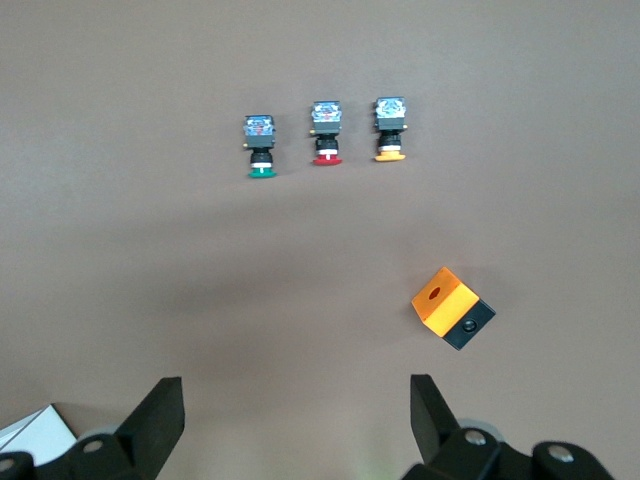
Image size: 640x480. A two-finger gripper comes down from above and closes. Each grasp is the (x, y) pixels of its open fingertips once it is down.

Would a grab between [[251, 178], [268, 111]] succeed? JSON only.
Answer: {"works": true}

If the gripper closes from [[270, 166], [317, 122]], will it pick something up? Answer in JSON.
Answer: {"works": false, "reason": "finger_hits_object"}

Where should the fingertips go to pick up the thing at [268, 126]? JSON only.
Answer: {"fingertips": [[239, 147], [283, 146]]}

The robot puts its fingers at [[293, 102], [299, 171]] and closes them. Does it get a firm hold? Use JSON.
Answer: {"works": false, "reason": "misses"}

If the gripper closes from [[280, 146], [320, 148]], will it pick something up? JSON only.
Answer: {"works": false, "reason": "finger_hits_object"}

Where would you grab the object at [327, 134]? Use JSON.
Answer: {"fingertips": [[304, 134], [348, 133]]}

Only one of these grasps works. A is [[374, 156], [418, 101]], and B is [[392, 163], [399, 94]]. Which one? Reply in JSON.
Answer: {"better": "B", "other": "slips"}

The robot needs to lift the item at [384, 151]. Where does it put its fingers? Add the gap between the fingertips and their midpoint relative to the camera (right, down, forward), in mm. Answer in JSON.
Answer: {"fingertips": [[367, 130], [412, 128]], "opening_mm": 59, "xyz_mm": [88, -146, 504]}

